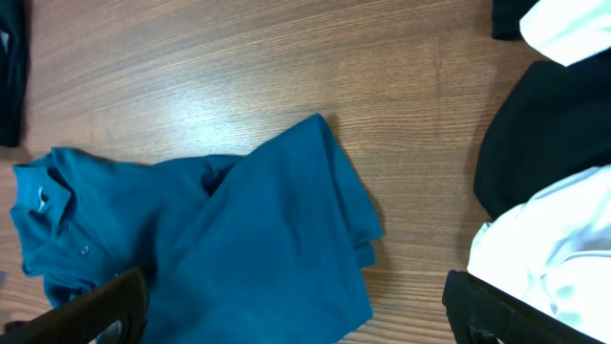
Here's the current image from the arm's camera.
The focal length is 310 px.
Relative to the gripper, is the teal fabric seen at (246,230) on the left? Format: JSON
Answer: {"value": true}
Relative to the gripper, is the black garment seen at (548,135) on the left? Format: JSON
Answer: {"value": false}
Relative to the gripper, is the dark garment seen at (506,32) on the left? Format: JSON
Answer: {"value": false}
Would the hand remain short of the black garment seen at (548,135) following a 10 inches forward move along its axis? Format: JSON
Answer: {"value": false}
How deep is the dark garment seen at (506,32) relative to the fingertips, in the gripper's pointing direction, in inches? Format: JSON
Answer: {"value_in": 7.9}
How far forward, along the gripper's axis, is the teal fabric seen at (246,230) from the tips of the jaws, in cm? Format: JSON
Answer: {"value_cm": 20.2}
